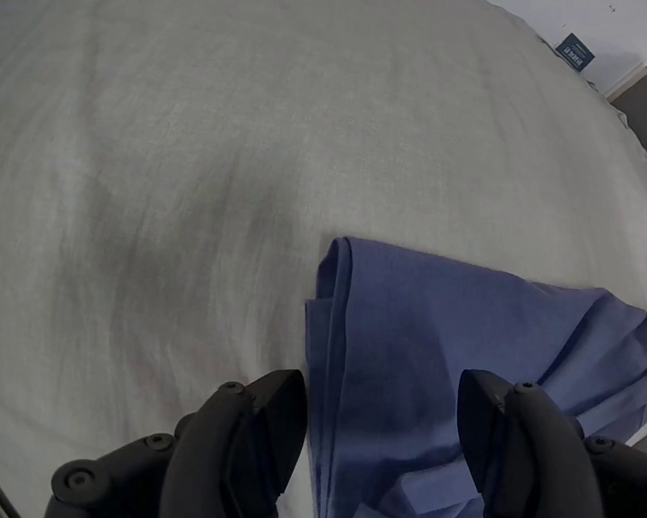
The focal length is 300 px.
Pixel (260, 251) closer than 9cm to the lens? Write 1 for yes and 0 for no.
0
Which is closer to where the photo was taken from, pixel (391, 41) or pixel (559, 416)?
Pixel (559, 416)
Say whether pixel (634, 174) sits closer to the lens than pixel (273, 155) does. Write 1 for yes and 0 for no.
0
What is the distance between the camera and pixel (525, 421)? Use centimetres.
6.0cm
